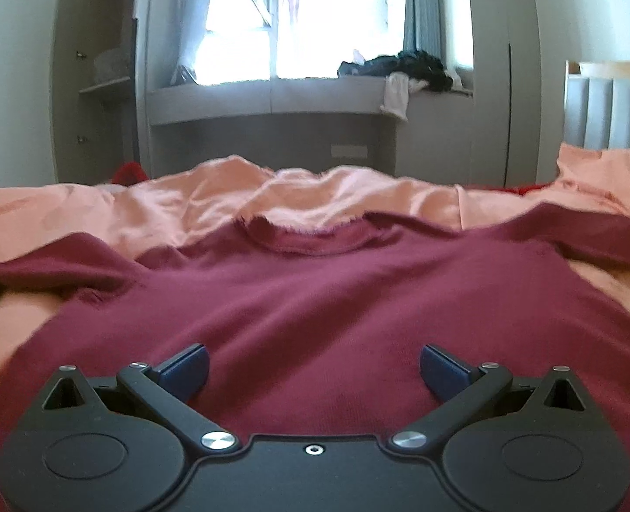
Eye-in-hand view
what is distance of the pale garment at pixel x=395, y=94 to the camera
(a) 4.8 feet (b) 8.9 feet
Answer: a
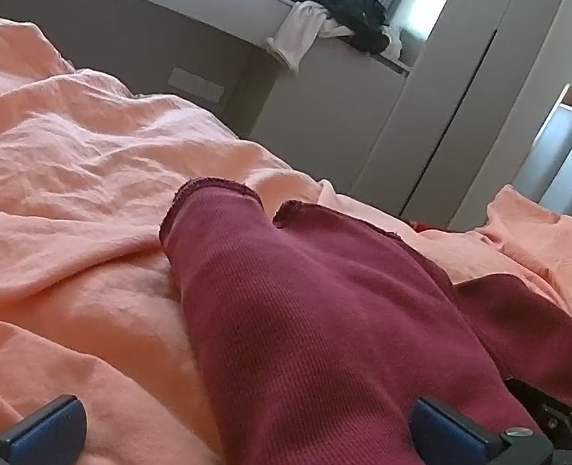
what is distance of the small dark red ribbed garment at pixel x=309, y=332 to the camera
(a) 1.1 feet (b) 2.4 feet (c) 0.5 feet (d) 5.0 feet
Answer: c
